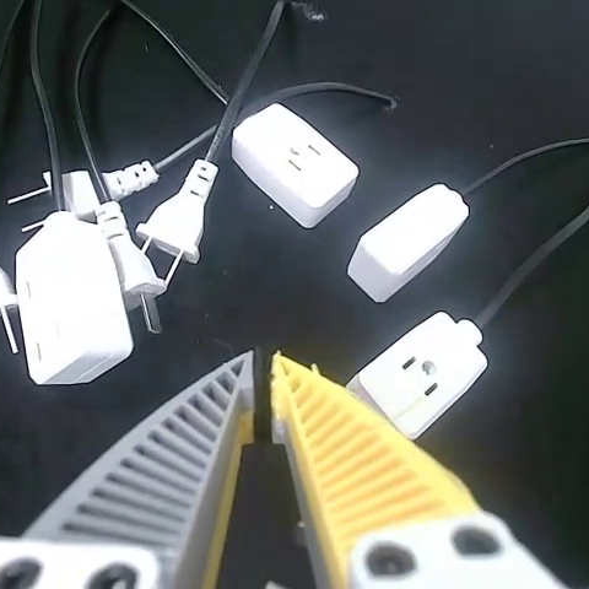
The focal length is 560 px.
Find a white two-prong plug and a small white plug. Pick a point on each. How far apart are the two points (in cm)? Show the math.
White two-prong plug: at (141, 285), depth ≈ 19.0 cm
Small white plug: at (405, 242), depth ≈ 20.8 cm
Gap across the image ≈ 9.4 cm
Depth gap = 20.8 − 19.0 = 1.8 cm
Distance = √(gap across the image² + depth gap²) = √(9.4² + 1.8²) = 9.6 cm
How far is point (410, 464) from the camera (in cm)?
8.7
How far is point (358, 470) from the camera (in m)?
0.087
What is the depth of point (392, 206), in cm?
24.8
